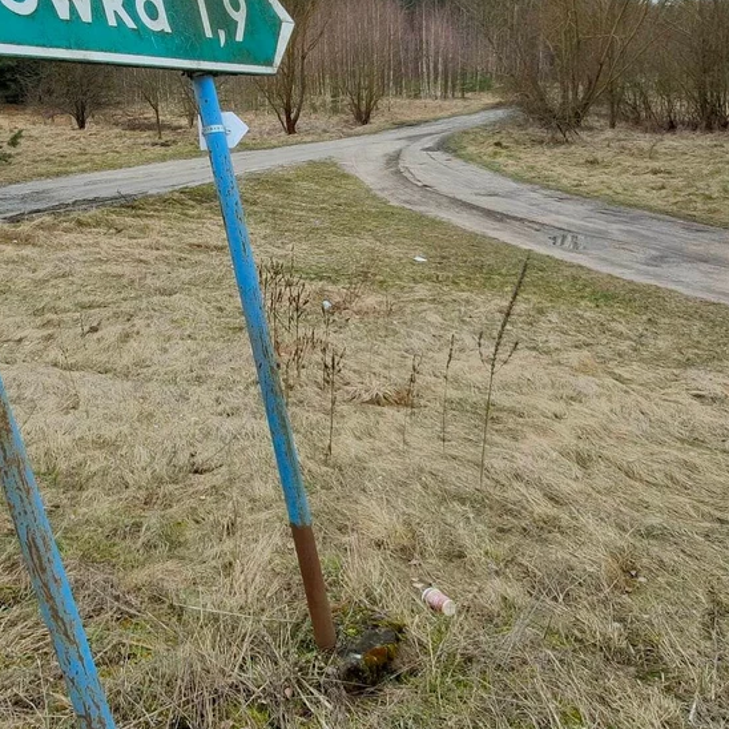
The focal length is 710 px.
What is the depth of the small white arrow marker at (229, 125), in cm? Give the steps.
Edge pixels: (197, 131), (249, 131)
Physical size across the line of sight ≈ 13.8 cm
Size in pixels = 249 − 197 = 52 px
Depth = focal length × physical size / size in pixels = 710 × 13.8 / 52 = 188.4 cm
